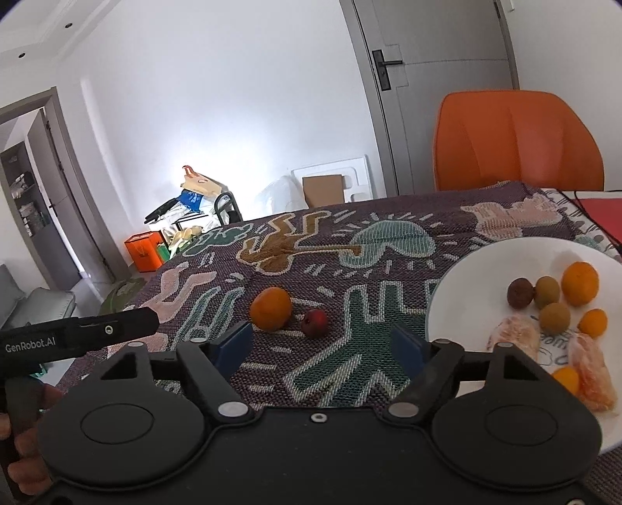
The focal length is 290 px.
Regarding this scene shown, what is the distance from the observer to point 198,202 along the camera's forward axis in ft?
5.600

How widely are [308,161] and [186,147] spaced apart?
2.906 ft

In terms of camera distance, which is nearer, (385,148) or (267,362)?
(267,362)

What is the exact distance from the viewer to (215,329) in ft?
0.932

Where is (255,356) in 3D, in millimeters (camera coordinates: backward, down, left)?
(-248, 89, 59)

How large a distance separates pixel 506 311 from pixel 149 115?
2295 millimetres

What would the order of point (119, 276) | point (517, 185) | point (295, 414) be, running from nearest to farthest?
point (295, 414) < point (517, 185) < point (119, 276)

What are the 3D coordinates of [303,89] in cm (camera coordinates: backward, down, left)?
(-143.0, -94.5, 9.3)

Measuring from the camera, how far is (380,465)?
41 mm

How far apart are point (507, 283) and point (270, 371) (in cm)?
21.9

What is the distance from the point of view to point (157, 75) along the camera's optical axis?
1484mm

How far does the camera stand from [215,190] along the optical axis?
175.8 centimetres

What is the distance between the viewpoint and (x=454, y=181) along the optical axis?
1.887ft

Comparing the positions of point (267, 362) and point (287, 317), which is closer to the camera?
point (267, 362)

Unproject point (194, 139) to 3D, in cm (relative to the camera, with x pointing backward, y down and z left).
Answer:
(-172.1, -80.3, 85.4)

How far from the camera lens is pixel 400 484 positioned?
36 millimetres

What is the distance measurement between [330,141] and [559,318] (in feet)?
5.196

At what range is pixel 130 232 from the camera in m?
2.287

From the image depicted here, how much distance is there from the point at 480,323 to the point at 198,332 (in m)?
0.273

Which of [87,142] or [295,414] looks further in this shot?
[87,142]

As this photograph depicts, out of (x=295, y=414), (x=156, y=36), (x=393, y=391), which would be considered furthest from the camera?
(x=156, y=36)

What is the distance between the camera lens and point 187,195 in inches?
68.56

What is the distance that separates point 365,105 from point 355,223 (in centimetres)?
127.7
